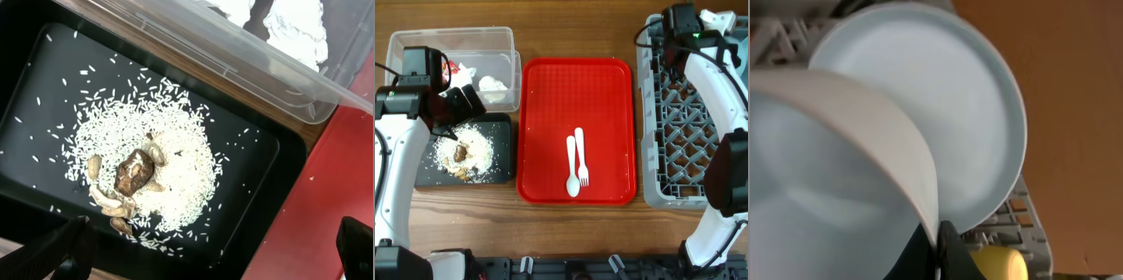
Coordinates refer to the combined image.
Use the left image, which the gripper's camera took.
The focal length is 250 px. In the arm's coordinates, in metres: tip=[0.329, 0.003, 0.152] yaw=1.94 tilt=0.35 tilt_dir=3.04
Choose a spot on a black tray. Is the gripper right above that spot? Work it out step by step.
Black tray: at (15, 93)
Spot straight below the gripper: (190, 152)
Offset right in the image: about -0.152 m
Offset up in the image: about 0.056 m
Image right, in the arm's axes = (cos(yaw), sin(yaw)) = (cos(1.94), sin(1.94)) = (-0.361, 0.933)
Image up, in the arm's axes = (-sin(yaw), cos(yaw)) = (-0.933, -0.361)
Move = offset right * image right + offset up * image up = -0.152 * (-0.361, 0.933) + 0.056 * (-0.933, -0.361) = (0.003, -0.162) m
Goal = tip + move = (0.329, 0.003) + (0.003, -0.162) = (0.332, -0.159) m
Length of the move = sqrt(0.003^2 + (-0.162)^2) = 0.162 m
Lined up (within 0.02 m)? 0.162 >= 0.02, so no
